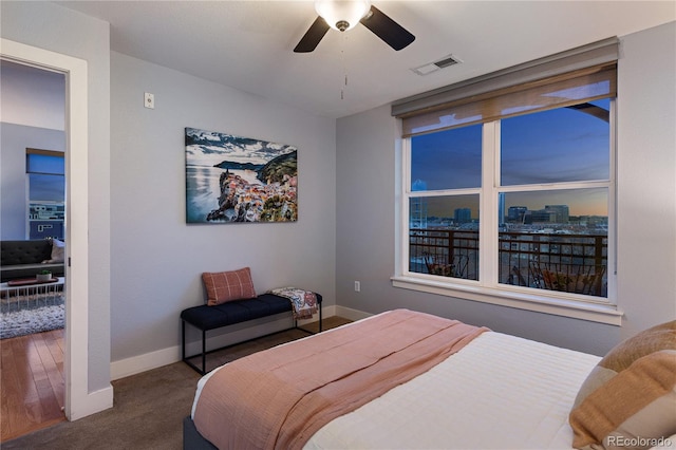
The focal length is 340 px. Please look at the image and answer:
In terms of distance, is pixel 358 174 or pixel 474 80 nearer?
pixel 474 80

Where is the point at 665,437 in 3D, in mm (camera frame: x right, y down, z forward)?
(929, 603, 971)

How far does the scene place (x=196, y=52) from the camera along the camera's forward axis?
264cm

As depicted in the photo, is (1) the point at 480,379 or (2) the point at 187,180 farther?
(2) the point at 187,180

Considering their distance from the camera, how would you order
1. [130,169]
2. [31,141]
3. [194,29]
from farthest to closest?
[31,141] → [130,169] → [194,29]

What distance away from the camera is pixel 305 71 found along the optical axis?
298cm

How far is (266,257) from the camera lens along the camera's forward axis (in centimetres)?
376

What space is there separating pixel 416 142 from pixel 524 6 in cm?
181

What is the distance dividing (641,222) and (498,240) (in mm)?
1048

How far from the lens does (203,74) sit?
120 inches

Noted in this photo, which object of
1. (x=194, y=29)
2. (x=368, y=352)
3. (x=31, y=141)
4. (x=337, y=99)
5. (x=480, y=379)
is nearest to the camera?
(x=480, y=379)

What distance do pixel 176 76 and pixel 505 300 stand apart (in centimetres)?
346

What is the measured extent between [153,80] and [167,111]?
25cm

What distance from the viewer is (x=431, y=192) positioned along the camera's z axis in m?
3.68

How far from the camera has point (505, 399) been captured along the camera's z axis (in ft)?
4.57

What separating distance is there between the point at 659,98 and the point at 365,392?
269cm

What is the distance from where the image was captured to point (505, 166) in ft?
10.4

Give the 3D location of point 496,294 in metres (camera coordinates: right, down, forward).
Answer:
(1.39, 0.61, 3.01)

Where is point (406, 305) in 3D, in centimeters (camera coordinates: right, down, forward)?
(74, 87, 371)

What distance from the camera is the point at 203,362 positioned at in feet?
9.21

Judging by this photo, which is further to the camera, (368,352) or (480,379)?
(368,352)

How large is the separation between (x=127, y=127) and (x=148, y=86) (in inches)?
15.7

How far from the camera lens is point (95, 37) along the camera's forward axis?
2207 millimetres
